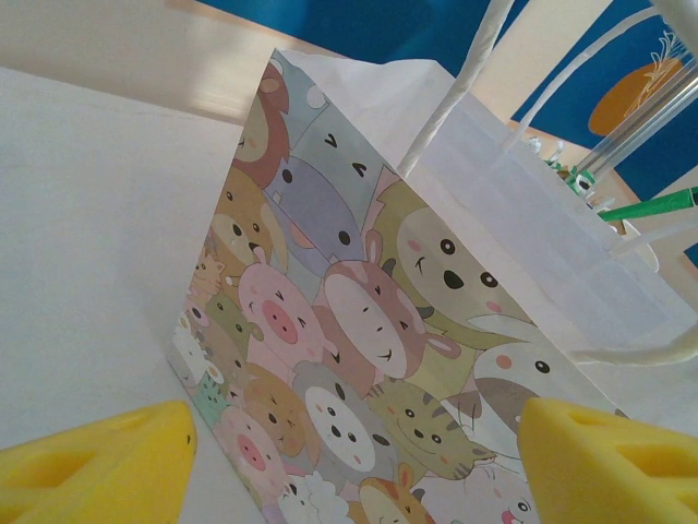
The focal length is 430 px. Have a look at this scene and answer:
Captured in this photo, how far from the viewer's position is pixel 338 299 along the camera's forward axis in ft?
0.589

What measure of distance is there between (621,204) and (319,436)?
0.831 m

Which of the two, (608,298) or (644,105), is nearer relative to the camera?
(608,298)

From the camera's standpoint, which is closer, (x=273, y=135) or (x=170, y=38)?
(x=273, y=135)

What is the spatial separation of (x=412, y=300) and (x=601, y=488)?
0.094 metres

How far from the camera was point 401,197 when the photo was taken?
0.143 metres

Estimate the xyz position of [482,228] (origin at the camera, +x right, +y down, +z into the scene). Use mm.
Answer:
(76, -19, 246)

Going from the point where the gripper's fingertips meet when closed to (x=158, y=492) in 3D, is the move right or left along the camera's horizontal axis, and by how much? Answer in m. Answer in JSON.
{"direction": "left", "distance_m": 0.037}

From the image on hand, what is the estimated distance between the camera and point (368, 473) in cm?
21.0

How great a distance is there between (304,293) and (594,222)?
14.6cm

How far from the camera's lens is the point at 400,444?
0.187 meters

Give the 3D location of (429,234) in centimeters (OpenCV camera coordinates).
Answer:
(2.6, -0.9, 14.1)

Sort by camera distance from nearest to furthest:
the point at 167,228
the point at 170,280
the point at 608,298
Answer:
the point at 608,298 < the point at 170,280 < the point at 167,228

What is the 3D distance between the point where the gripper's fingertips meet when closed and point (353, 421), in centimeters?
11.7

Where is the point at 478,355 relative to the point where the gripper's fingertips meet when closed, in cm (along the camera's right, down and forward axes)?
(4.2, -0.3, 5.1)

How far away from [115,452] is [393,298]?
0.353ft

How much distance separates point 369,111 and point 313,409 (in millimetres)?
155

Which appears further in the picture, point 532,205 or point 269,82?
point 532,205

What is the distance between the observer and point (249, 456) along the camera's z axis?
11.55 inches

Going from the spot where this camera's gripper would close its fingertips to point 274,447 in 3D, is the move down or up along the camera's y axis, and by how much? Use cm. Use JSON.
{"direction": "down", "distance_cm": 8.1}

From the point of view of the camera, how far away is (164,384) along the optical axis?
1.072 feet

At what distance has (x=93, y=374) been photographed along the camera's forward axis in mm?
308

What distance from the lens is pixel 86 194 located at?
395 mm

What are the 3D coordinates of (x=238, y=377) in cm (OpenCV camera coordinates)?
(-6.9, 7.2, 26.6)

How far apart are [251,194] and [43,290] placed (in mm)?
238

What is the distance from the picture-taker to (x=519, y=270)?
0.784ft

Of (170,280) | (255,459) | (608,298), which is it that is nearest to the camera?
(608,298)
